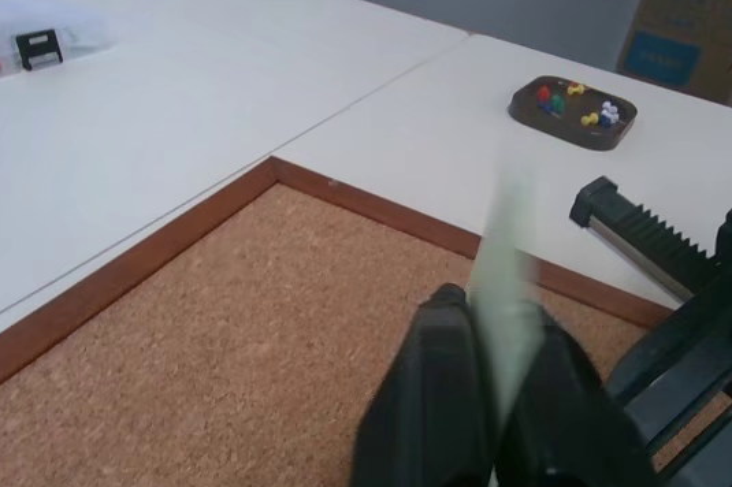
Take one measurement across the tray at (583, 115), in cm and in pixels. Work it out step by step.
True size ≈ 8.4 cm
Edge pixels: (516, 92), (627, 131)
Size in the image = √((627 - 516)² + (131 - 92)²) = 118 px
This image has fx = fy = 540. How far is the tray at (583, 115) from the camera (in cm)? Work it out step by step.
Distance from the camera = focal length · true size / size in the image = 540 · 8.4 / 118 = 38.4 cm
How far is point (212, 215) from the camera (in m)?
0.250
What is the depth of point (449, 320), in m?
0.076
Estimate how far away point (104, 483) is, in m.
0.152
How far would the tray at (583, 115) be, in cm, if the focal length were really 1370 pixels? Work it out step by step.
Distance from the camera = focal length · true size / size in the image = 1370 · 8.4 / 118 = 97.5 cm
